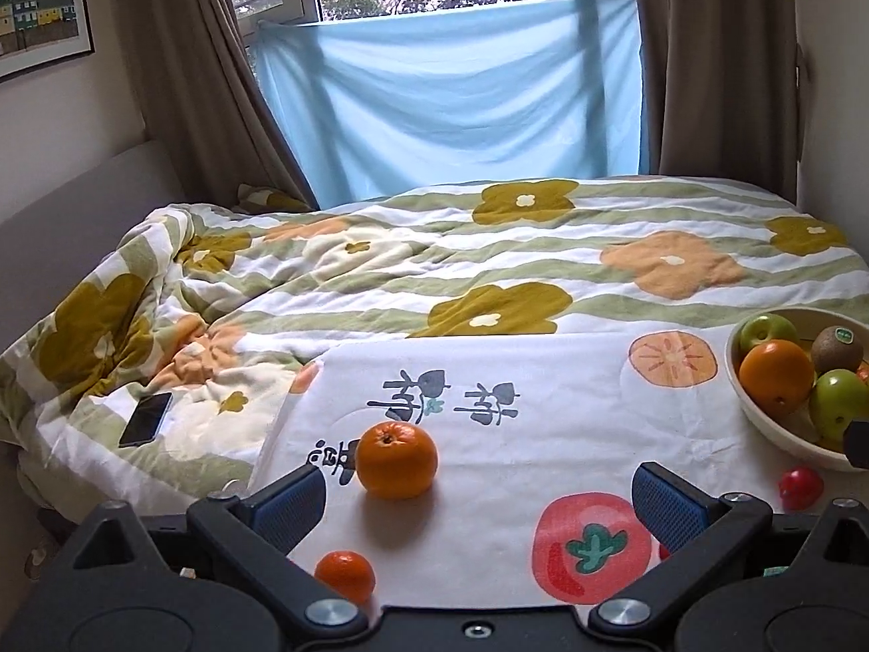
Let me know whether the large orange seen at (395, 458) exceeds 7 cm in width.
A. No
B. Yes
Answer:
A.
